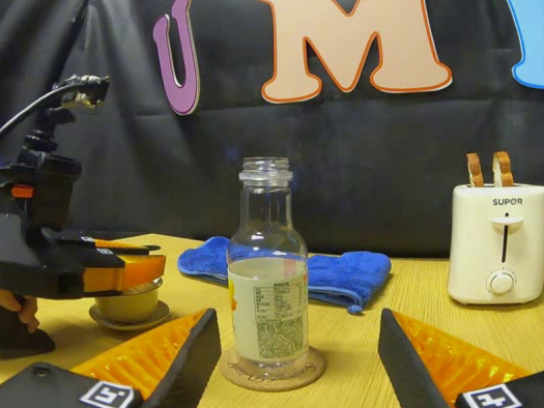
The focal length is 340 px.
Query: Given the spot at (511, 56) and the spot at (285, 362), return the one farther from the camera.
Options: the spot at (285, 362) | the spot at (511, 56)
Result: the spot at (511, 56)
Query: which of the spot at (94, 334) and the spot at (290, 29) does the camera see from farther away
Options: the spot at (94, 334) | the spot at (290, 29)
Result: the spot at (290, 29)
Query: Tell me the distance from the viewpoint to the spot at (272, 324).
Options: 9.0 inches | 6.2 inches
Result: 9.0 inches
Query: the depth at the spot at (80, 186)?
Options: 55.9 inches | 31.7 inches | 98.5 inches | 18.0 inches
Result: 31.7 inches
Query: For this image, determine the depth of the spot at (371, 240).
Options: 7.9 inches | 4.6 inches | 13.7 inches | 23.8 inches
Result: 23.8 inches
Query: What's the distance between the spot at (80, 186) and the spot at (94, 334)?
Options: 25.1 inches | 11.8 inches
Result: 25.1 inches
